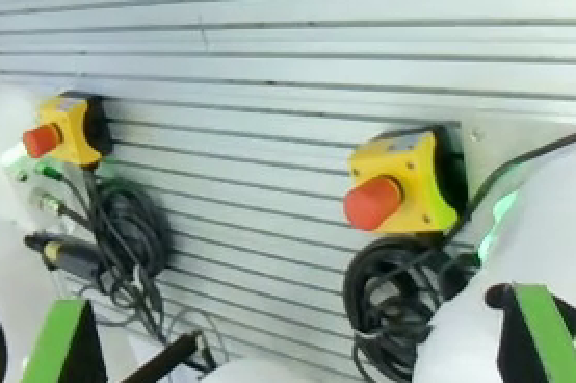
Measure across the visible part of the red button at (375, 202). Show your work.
Physical size ≈ 4.7 cm
Edges: (348, 216), (400, 190)
Size in pixels = √((400 − 348)² + (216 − 190)²) = 58 px
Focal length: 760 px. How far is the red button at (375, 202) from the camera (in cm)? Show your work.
Distance = focal length × physical size ÷ size in pixels = 760 × 4.7 ÷ 58 = 61.6 cm
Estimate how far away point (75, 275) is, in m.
1.16
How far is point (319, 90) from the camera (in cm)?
71.7
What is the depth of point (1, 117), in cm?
101.6
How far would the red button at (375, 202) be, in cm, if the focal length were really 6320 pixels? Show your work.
Distance = focal length × physical size ÷ size in pixels = 6320 × 4.7 ÷ 58 = 512.1 cm
